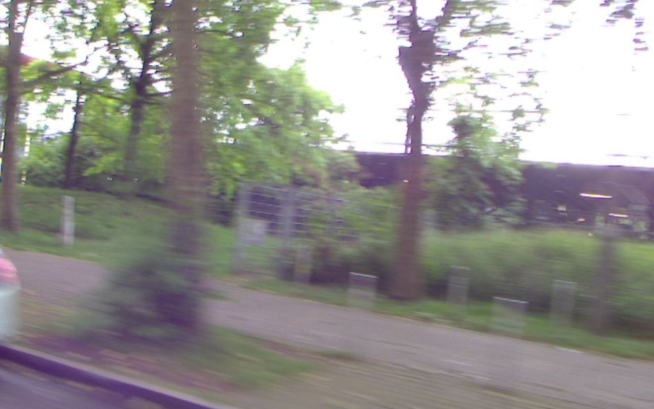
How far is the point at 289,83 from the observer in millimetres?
25540

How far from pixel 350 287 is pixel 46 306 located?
756cm

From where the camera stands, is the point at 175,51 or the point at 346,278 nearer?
the point at 175,51

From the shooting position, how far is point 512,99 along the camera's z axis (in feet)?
61.1

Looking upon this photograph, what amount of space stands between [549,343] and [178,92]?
704cm

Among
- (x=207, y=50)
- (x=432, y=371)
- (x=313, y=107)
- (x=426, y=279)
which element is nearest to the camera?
(x=207, y=50)

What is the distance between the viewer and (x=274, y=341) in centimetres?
859

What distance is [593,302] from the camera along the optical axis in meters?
14.7

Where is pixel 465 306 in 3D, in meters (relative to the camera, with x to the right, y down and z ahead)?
(2.50, 1.80, 13.64)

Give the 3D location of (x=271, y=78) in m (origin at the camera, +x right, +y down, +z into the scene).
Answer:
(-1.93, -4.11, 24.66)

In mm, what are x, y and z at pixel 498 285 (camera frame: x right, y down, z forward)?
(3261, 1514, 14468)

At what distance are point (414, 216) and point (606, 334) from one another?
3.67m

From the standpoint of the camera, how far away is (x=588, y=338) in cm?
1182

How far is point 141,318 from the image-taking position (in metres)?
7.13

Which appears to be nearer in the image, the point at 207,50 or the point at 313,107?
the point at 207,50

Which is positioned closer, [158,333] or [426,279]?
[158,333]

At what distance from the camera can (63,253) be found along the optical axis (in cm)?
1583

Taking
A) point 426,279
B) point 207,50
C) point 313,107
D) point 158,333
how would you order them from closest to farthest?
1. point 158,333
2. point 207,50
3. point 426,279
4. point 313,107

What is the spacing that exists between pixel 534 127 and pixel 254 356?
1319 centimetres

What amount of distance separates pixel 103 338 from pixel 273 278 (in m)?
9.63

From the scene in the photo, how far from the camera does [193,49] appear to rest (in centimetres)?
733

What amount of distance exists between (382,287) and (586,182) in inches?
974

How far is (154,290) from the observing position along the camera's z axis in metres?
6.98
